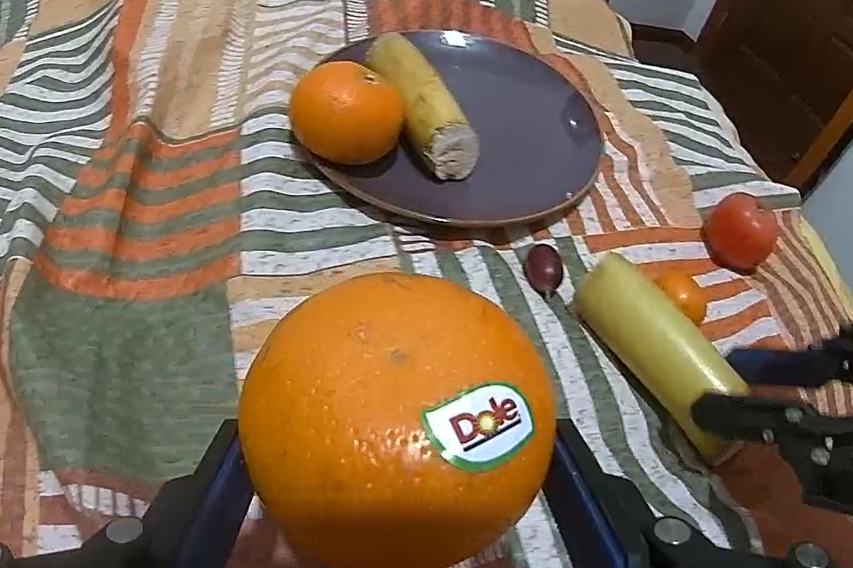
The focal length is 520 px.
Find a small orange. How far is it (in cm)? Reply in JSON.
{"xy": [346, 112], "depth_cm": 24.8}
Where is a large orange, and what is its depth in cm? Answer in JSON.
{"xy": [397, 406], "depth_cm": 8.5}
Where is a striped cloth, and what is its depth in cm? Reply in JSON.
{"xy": [33, 312], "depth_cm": 18.2}
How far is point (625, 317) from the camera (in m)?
0.215
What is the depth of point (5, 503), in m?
0.149
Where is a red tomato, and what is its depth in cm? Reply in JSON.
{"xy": [741, 229], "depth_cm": 26.8}
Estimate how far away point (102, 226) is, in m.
0.230
